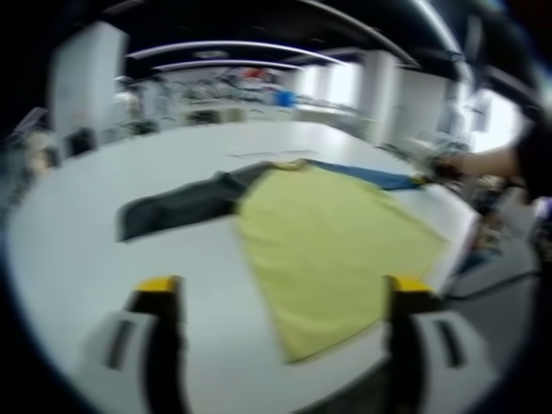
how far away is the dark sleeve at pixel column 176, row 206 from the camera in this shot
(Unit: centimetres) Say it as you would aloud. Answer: Thirty centimetres
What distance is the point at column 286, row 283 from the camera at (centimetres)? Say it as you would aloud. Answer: Twenty centimetres
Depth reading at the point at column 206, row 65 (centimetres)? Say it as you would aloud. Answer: Four hundred thirty-eight centimetres
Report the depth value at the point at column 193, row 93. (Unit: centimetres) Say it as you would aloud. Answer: Four hundred thirty-seven centimetres
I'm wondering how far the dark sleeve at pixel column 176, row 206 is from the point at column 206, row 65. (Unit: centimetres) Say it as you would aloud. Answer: Six hundred sixty-two centimetres
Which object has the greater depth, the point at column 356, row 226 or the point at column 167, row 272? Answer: The point at column 356, row 226
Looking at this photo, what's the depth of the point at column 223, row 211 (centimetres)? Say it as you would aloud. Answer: Thirty-one centimetres
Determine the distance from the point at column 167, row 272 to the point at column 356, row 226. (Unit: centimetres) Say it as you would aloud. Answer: Thirty-one centimetres
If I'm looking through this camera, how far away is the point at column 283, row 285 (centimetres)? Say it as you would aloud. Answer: Twenty centimetres
